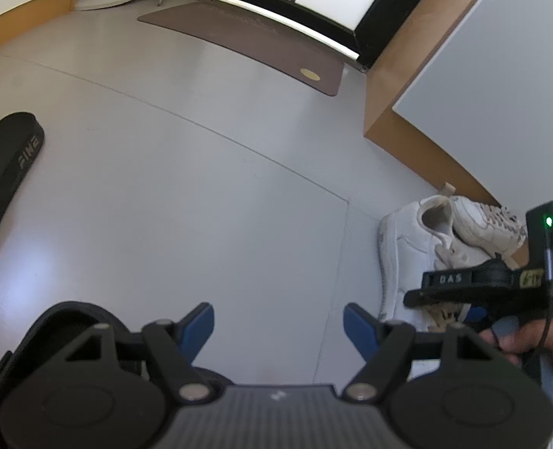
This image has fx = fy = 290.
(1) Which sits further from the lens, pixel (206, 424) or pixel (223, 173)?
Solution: pixel (223, 173)
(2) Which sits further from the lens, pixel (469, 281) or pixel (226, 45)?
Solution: pixel (226, 45)
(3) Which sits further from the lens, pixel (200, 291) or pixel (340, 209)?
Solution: pixel (340, 209)
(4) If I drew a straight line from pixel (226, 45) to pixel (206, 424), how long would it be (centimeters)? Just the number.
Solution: 73.6
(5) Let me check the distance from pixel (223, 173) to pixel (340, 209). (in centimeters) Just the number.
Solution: 17.2
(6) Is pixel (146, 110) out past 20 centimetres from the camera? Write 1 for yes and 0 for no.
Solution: 1
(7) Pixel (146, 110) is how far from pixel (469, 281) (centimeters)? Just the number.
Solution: 44.0
